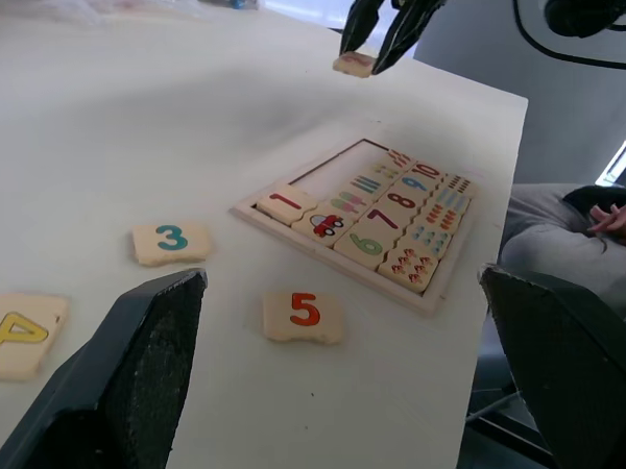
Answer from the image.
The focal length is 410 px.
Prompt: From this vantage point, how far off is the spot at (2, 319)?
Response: 14.7 cm.

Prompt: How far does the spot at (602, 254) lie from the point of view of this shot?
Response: 85.1 cm.

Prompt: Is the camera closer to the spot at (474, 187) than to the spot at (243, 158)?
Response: No.

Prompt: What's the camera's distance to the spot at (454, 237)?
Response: 28.0 cm.

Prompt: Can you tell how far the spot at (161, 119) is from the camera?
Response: 32.4 cm.

